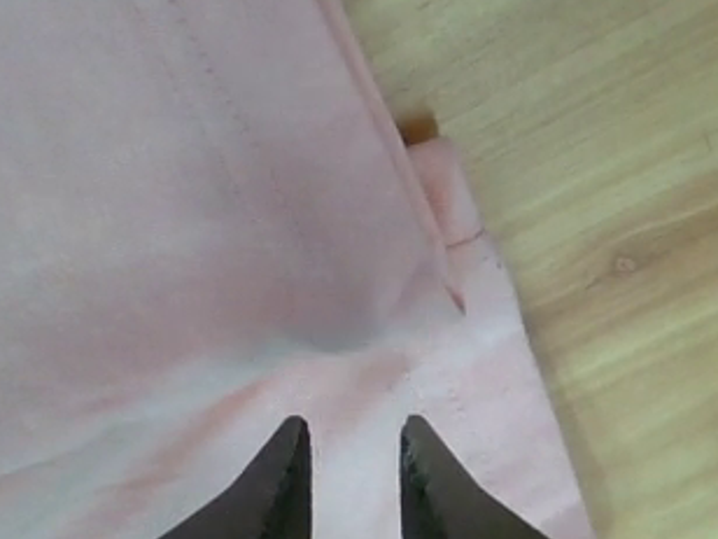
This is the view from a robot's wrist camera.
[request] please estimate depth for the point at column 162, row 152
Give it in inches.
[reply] 6.0 inches
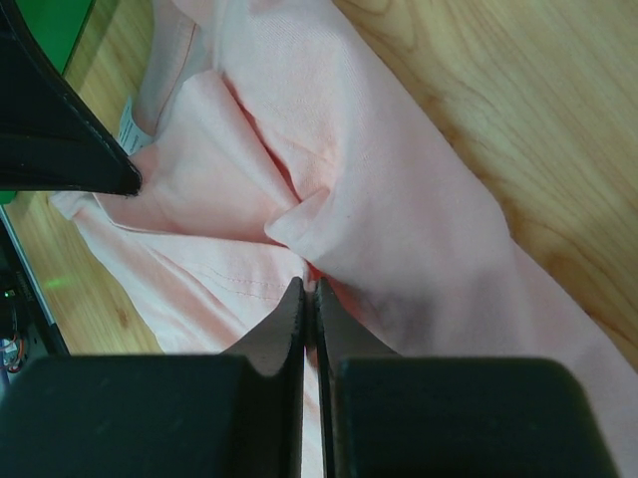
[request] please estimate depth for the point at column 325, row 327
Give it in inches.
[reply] 3.9 inches
